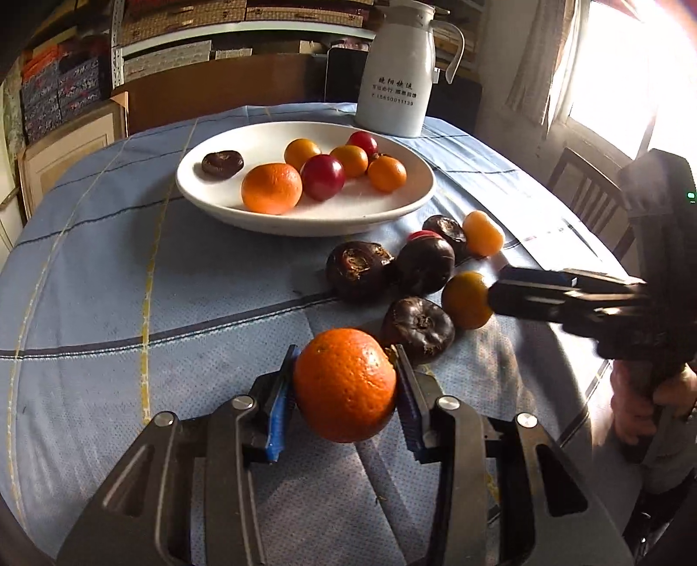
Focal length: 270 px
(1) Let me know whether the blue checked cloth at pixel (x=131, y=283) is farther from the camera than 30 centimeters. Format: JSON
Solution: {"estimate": false}
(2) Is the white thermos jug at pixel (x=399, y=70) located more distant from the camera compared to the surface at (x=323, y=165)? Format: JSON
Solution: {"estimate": true}
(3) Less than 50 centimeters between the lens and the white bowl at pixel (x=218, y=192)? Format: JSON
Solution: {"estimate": true}
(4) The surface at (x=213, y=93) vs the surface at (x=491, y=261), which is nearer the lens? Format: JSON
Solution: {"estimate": "surface at (x=491, y=261)"}
